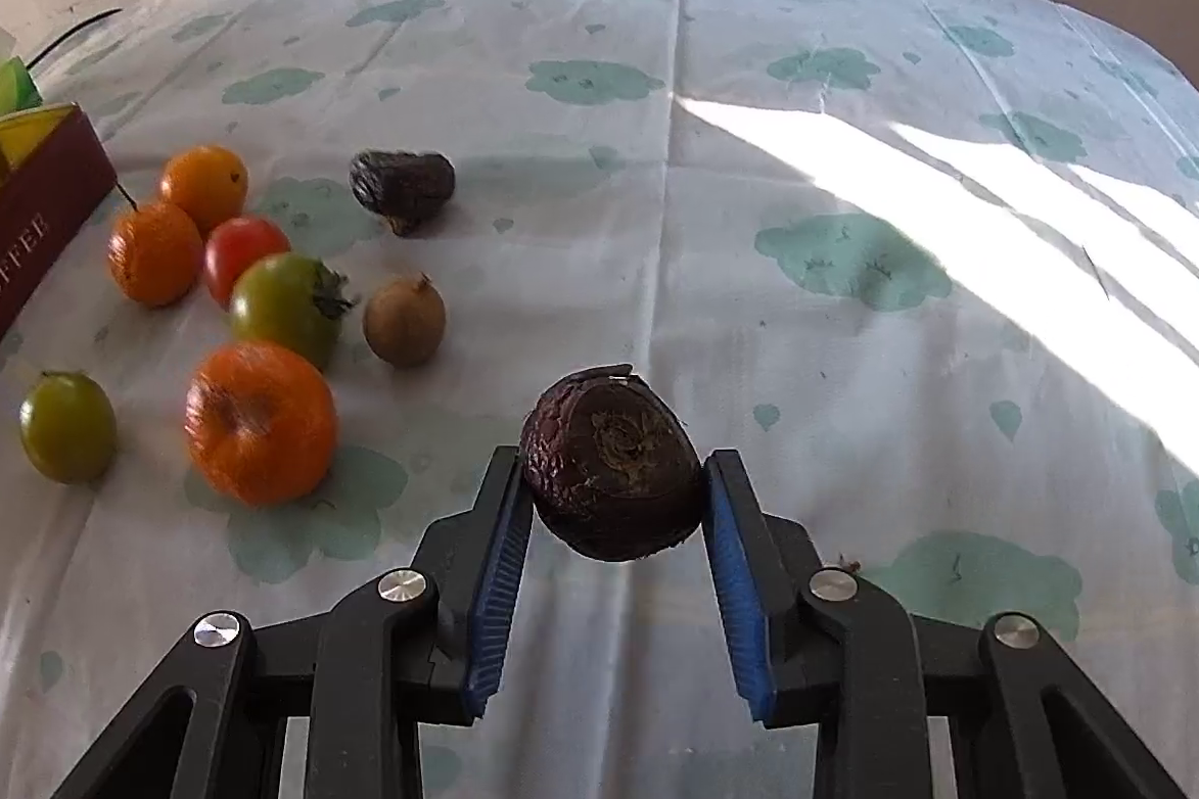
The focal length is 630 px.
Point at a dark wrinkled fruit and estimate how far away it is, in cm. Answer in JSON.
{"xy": [610, 467], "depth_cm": 10.6}
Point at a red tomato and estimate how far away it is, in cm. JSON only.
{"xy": [241, 241], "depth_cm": 18.1}
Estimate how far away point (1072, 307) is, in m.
0.190
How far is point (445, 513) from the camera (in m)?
0.149
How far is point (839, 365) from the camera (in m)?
0.177
